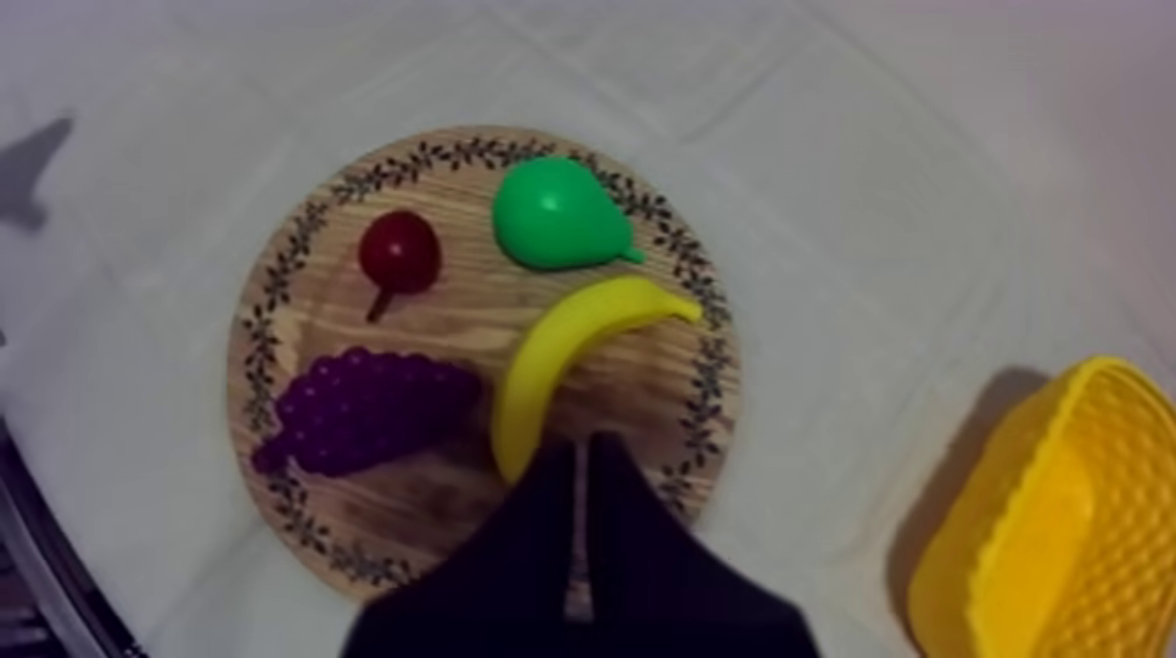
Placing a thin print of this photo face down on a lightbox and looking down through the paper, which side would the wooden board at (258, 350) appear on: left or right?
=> right
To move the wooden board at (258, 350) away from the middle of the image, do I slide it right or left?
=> left
